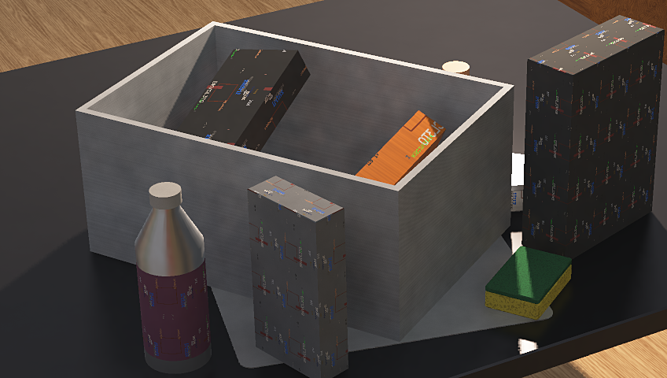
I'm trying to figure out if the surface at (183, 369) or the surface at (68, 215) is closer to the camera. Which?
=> surface at (183, 369)
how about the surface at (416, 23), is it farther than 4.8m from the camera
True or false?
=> False
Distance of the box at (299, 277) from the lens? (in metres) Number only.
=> 1.64
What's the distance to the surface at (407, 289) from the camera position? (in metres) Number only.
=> 1.73
